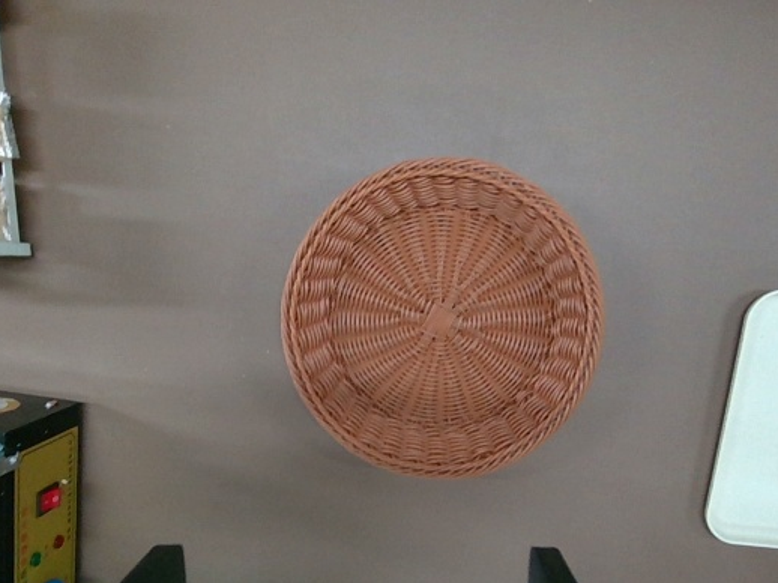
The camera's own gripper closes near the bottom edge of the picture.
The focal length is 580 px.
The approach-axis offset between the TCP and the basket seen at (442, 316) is 42 cm.
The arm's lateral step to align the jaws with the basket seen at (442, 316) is 5 cm to the right.
